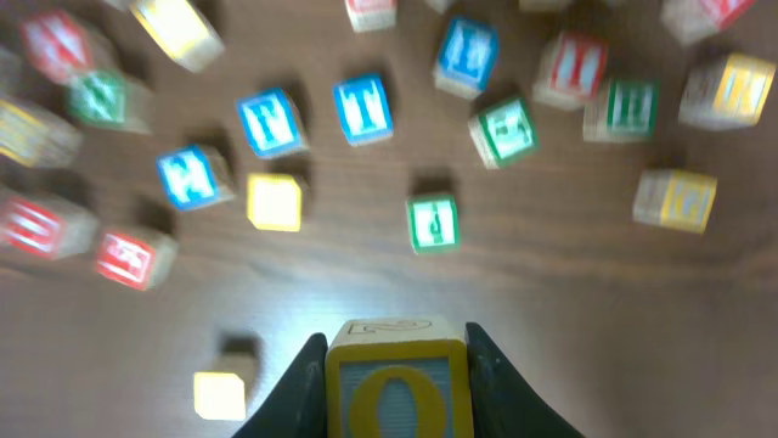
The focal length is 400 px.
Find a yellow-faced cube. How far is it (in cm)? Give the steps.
Pixel: (676, 194)
Edge pixels: (669, 226), (680, 170)
Span in the image = √((680 − 669)² + (226 − 170)²) = 57 px
Physical span ≈ 3.6 cm
Depth = focal length × physical span / span in the image = 400 × 3.6 / 57 = 25.3 cm
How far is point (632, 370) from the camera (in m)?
0.292
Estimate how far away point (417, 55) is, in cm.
27.1
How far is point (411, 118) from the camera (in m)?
0.275
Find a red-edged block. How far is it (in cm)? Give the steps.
Pixel: (581, 54)
Edge pixels: (572, 94), (586, 37)
Span in the image = √((586 − 572)² + (94 − 37)²) = 59 px
Physical span ≈ 3.5 cm
Depth = focal length × physical span / span in the image = 400 × 3.5 / 59 = 23.7 cm
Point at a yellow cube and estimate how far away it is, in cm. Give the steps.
Pixel: (274, 189)
Edge pixels: (275, 174), (275, 230)
Span in the image = 230 − 174 = 56 px
Physical span ≈ 3.6 cm
Depth = focal length × physical span / span in the image = 400 × 3.6 / 56 = 25.7 cm
